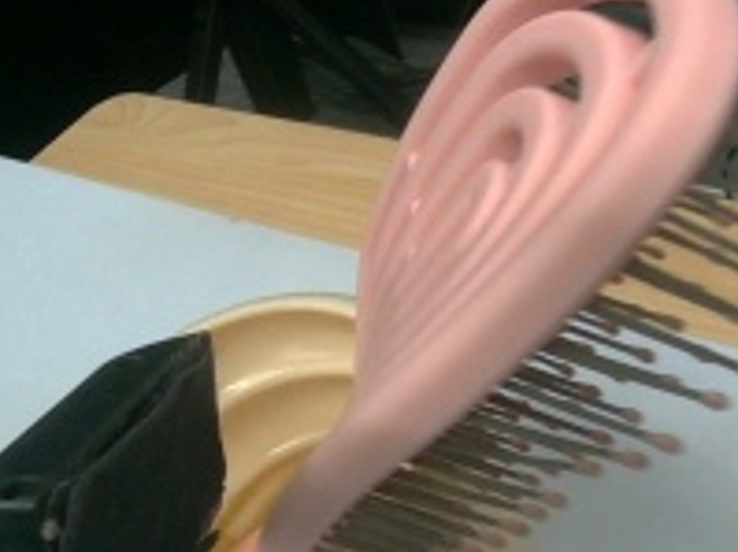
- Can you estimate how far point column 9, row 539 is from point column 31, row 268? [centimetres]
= 37.8
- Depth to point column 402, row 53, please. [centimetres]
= 147.3
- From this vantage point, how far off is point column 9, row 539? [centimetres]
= 6.3
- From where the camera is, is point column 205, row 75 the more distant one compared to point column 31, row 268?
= Yes
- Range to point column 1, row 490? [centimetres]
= 6.5
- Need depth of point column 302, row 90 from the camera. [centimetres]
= 151.7
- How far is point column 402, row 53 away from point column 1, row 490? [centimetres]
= 147.0
